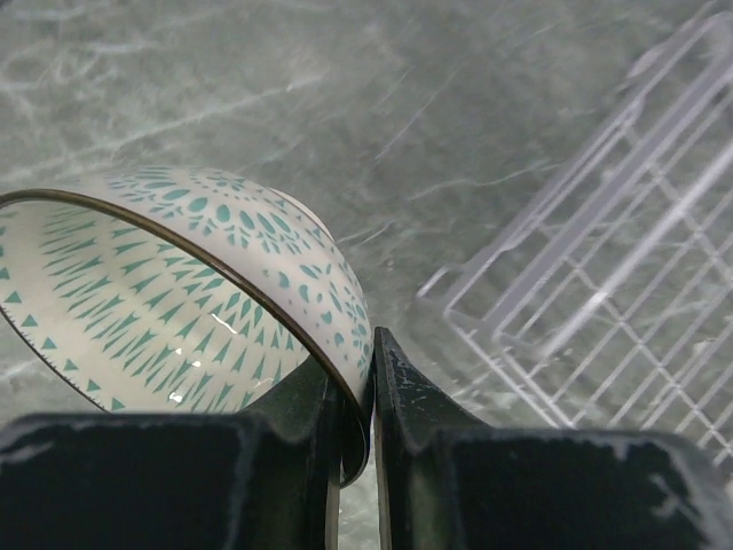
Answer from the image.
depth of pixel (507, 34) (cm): 30.0
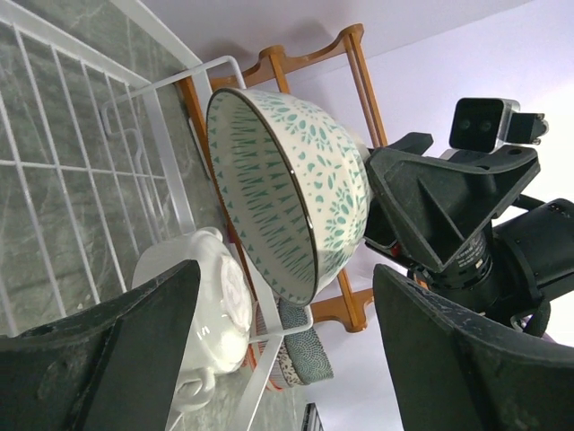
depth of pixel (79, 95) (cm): 30.9
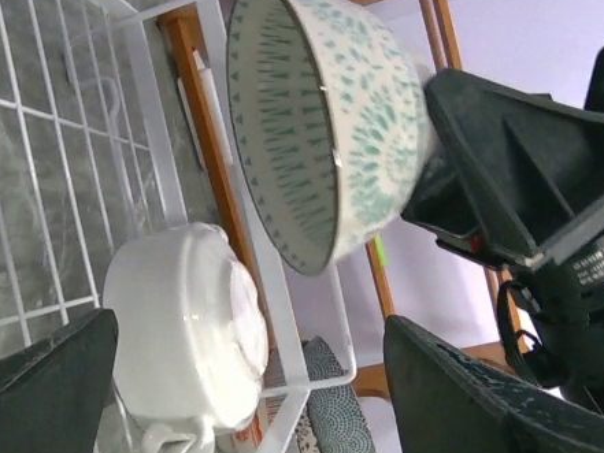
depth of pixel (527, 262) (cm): 22.5
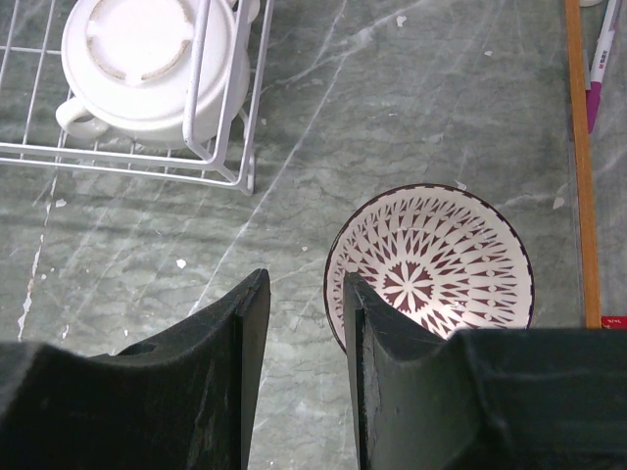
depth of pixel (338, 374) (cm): 29.1
